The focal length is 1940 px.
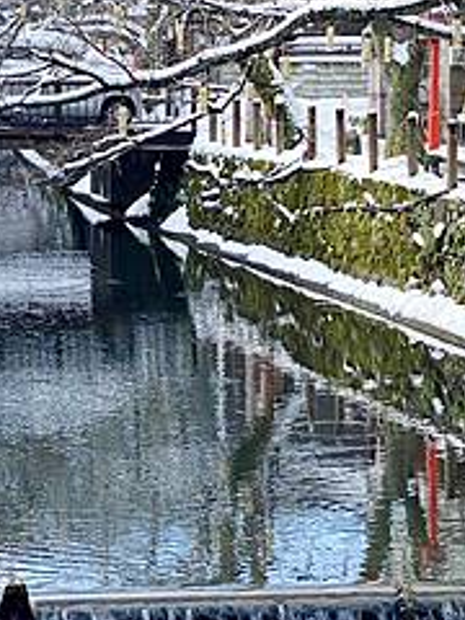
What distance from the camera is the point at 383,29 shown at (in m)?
27.6

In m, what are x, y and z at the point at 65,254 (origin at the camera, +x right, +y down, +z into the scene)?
(-3.06, -1.02, 35.68)

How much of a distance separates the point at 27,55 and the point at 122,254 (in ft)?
14.7

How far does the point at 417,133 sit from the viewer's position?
28.6m

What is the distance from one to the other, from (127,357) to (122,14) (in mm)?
15330

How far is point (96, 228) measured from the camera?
40657 millimetres

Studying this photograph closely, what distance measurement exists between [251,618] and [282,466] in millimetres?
5568

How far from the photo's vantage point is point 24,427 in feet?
64.3

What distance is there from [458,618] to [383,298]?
48.3 feet

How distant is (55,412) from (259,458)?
3251 millimetres

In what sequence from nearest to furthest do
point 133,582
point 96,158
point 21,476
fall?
point 133,582 < point 21,476 < point 96,158

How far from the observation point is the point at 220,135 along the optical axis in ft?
128

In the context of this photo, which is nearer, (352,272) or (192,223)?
(352,272)

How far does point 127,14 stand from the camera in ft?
129

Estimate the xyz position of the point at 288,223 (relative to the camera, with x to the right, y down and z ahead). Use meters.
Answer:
(0.93, -1.45, 32.61)

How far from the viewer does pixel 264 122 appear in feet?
121

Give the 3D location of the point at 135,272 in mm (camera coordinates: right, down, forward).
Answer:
(-1637, -632, 32853)

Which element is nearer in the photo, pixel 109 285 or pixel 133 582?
pixel 133 582

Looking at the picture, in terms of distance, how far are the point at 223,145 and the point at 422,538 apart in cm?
2354

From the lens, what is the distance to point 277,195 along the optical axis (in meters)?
33.3

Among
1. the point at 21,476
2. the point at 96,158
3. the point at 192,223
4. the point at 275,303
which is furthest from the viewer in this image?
the point at 192,223

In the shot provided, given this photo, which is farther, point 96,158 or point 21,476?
point 96,158

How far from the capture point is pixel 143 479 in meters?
17.1
